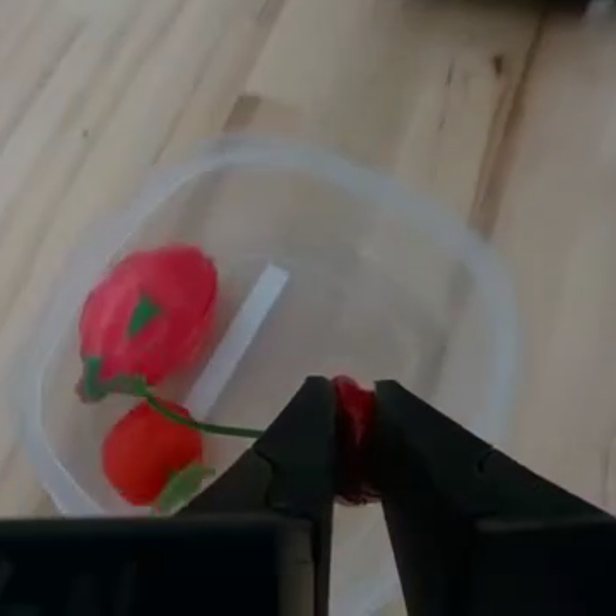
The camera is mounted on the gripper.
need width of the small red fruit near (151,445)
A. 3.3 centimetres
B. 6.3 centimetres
A. 3.3 centimetres
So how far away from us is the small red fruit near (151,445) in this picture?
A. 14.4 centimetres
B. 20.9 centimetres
B. 20.9 centimetres
